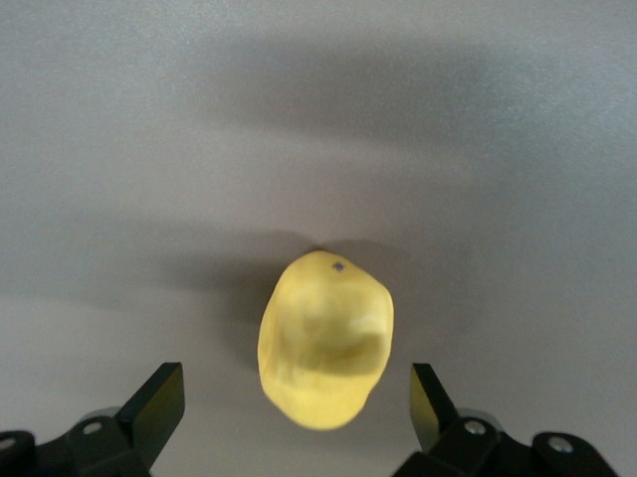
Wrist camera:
How far back from the lens is the surface at [620, 402]?

~223 millimeters.

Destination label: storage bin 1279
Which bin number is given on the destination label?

The label gives bin number 1279.

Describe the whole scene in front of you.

A single yellow, rounded, potato-like object with a small dark spot near its top sits on a plain grey surface. Soft shadows spread across the surface around it. Two black gripper fingers reach in from the bottom left and bottom right corners.

what depth is the potato at [326, 339] at

~149 millimeters.

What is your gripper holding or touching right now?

Nothing; the jaws are open.

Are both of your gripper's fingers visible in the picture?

Yes, both fingers can be seen.

